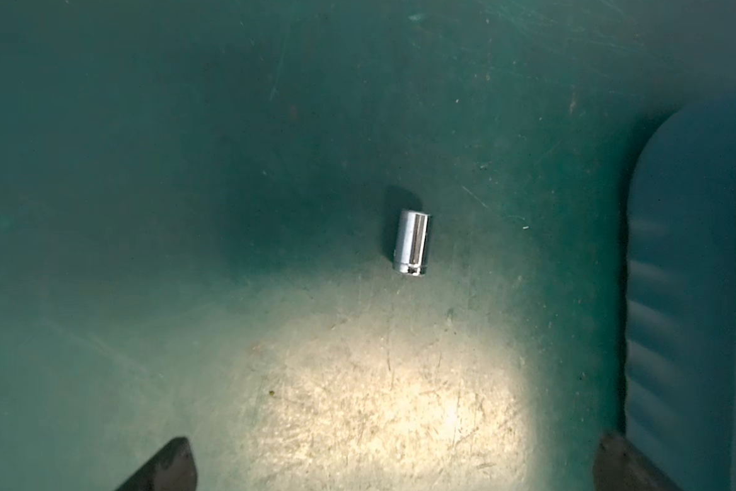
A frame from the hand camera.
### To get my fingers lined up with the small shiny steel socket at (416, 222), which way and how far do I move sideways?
right by 7 mm

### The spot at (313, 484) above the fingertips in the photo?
no

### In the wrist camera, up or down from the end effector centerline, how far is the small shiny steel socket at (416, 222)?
up by 10 mm

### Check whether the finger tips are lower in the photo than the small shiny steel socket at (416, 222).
yes

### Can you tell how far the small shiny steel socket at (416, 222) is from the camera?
approximately 147 mm

